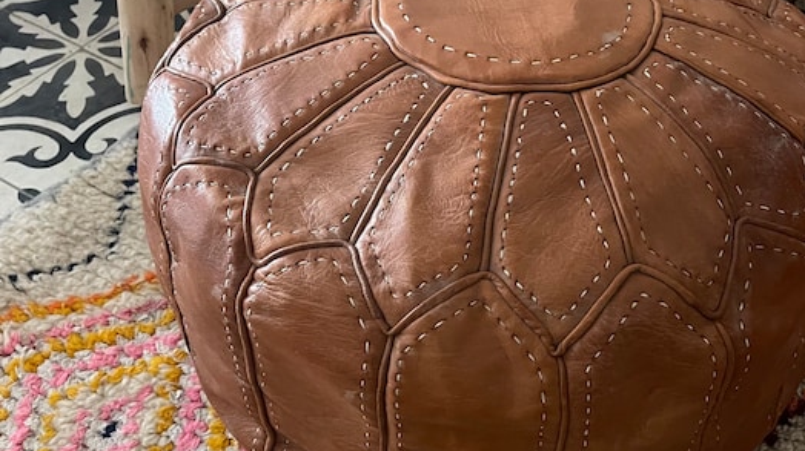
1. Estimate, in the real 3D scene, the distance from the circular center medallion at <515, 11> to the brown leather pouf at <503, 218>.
Just about 17.3 centimeters.
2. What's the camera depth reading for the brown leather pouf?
Close to 101.0 centimeters.
